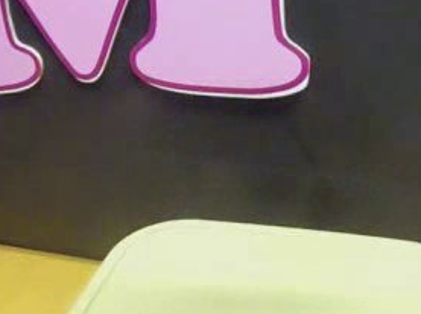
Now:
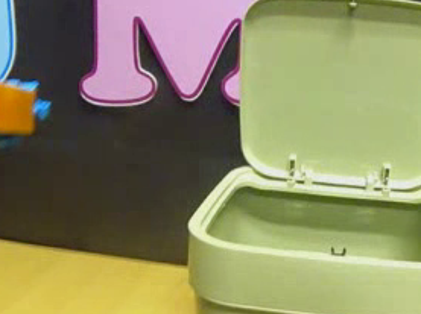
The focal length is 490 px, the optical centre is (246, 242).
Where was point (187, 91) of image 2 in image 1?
[84, 69]
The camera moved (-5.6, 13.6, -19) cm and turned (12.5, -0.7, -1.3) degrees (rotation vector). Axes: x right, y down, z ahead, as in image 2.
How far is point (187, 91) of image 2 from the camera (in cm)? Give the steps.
Match in image 1: (84, 69)
Lens distortion: too large to triangulate
Estimated depth ≈ 60.6 cm
